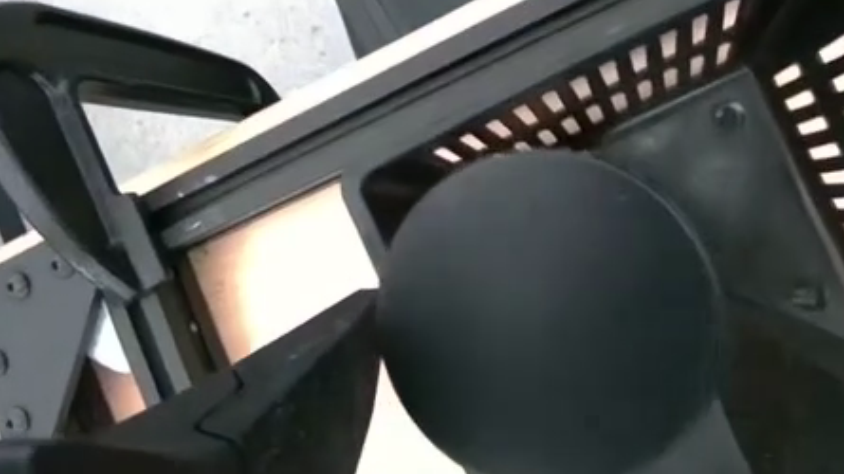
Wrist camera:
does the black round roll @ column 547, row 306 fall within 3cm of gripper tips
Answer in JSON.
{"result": true}

